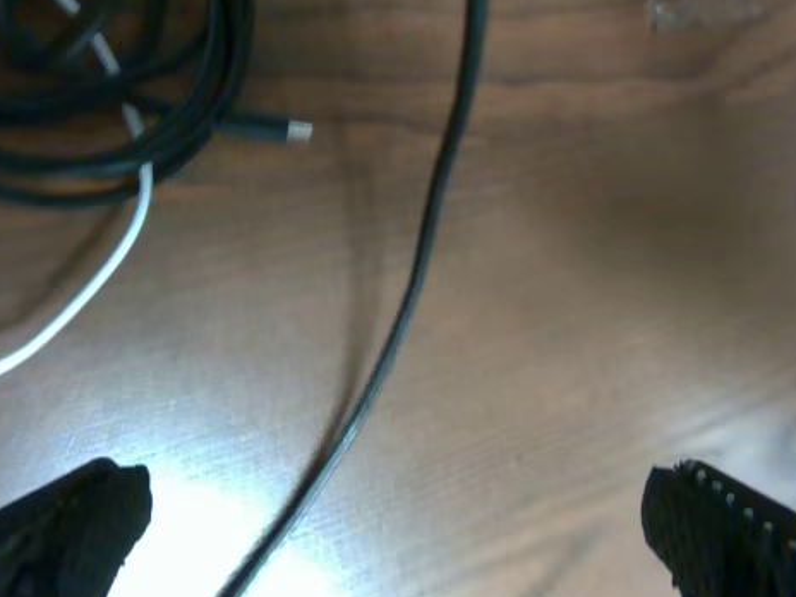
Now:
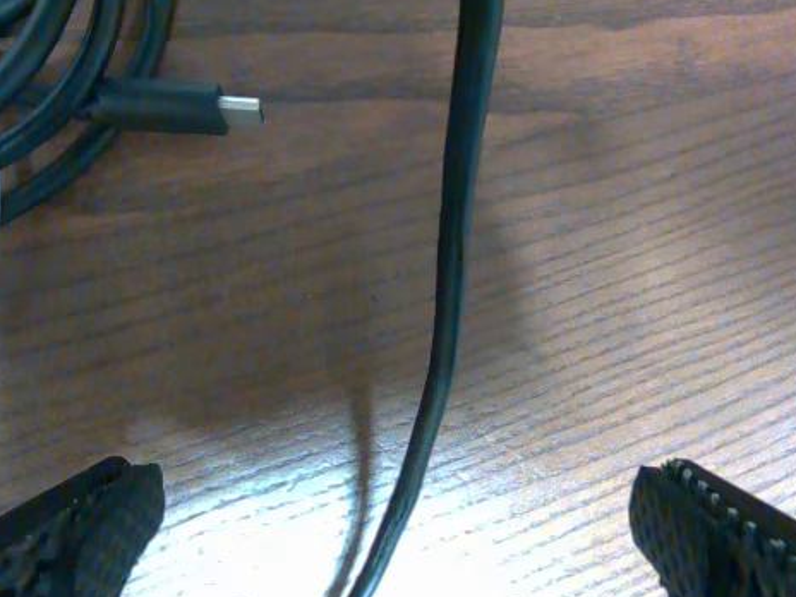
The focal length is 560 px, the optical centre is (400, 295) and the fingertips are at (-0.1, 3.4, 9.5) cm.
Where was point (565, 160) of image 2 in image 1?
[479, 169]
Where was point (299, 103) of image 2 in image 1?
[323, 123]
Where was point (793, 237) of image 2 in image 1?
[641, 244]
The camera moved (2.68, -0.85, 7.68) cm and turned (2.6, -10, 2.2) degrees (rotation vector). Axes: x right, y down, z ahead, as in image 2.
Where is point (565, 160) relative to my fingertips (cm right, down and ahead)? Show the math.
Same point in image 1: (479, 169)
Lens distortion: small
Corrected for the turn = (479, 169) rotated by (-2.6, 10, -2.2) degrees = (576, 186)
Disparity in y = 186 − 160 = 26 px
Pixels from centre = 186 − 295 = -109 px
Depth = (focal length × move down − pixels from centre × move ahead) / disparity = (560 × (-0.85) − (-109) × 7.68) / 26 = (-476 − (-837.12)) / 26 = 361.12 / 26 = 13.9 cm
Right of the camera = (x − centre x) × depth / focal length = (565 − 400) × 13.9 / 560 = 4.1 cm
Down from the camera = (y − centre y) × depth / focal length = (160 − 295) × 13.9 / 560 = -3.4 cm
Offset = (right, down, depth) − fingertips = (4.1, -3.4, 13.9) − (-0.1, 3.4, 9.5) = (4.2, -6.8, 4.4) cm
Between the fingers? no
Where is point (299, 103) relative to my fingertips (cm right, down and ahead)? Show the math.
Same point in image 1: (323, 123)
Lens distortion: small
Corrected for the turn = (323, 123) rotated by (-2.6, 10, -2.2) degrees = (416, 153)
Disparity in x = 416 − 299 = 117 px
Pixels from centre = 416 − 400 = 16 px
Depth = (focal length × move right − pixels from centre × move ahead) / disparity = (560 × 2.68 − 16 × 7.68) / 117 = (1500.8 − 122.88) / 117 = 1377.92 / 117 = 11.8 cm
Right of the camera = (x − centre x) × depth / focal length = (299 − 400) × 11.8 / 560 = -2.1 cm
Down from the camera = (y − centre y) × depth / focal length = (103 − 295) × 11.8 / 560 = -4.0 cm
Offset = (right, down, depth) − fingertips = (-2.1, -4.0, 11.8) − (-0.1, 3.4, 9.5) = (-2.0, -7.4, 2.3) cm
Between the fingers? no
